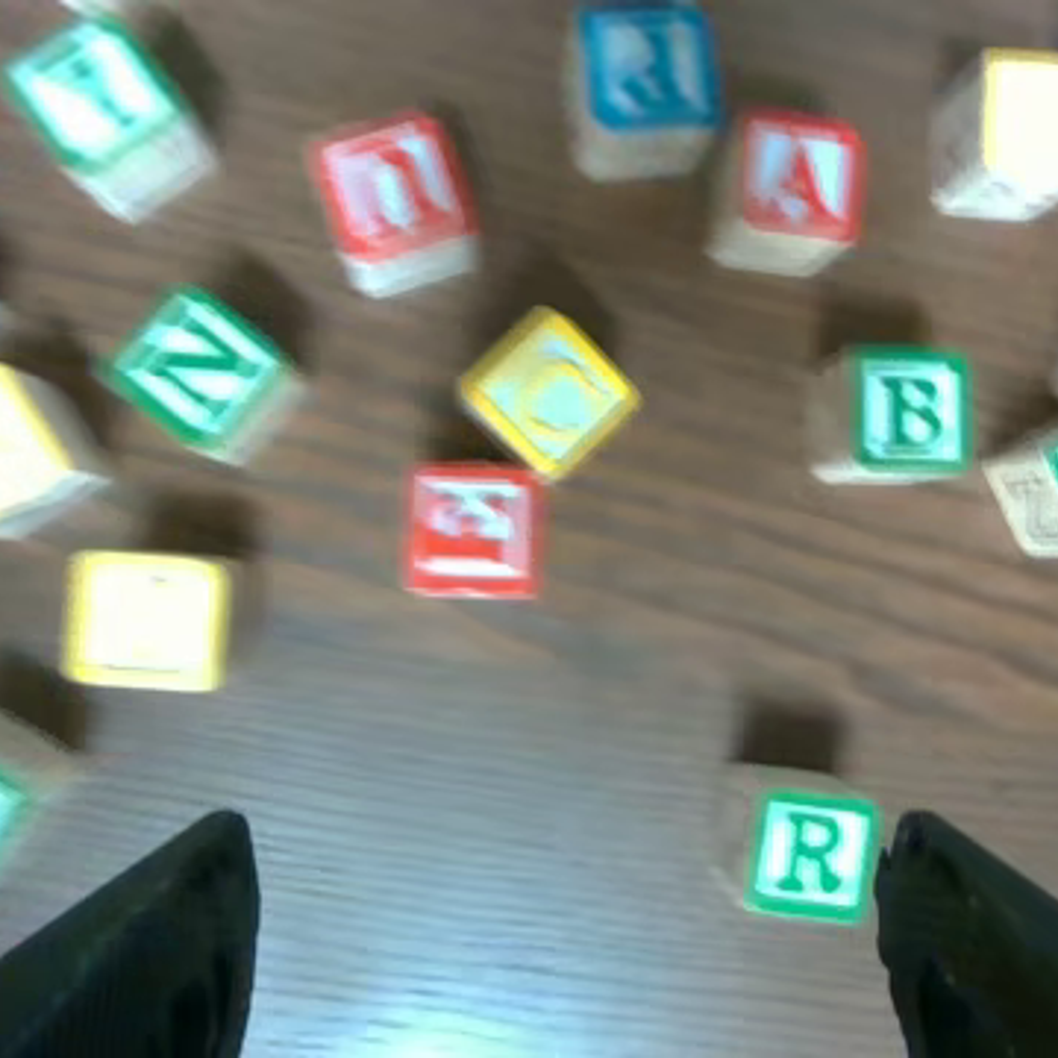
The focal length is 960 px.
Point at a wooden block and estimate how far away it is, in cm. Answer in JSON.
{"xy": [551, 398], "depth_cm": 22.7}
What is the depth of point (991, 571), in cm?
26.8
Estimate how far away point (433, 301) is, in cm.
25.4
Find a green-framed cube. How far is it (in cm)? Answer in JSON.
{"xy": [207, 371], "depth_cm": 21.7}
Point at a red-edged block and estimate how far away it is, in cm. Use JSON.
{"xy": [474, 539], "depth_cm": 22.3}
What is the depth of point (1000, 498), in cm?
26.8
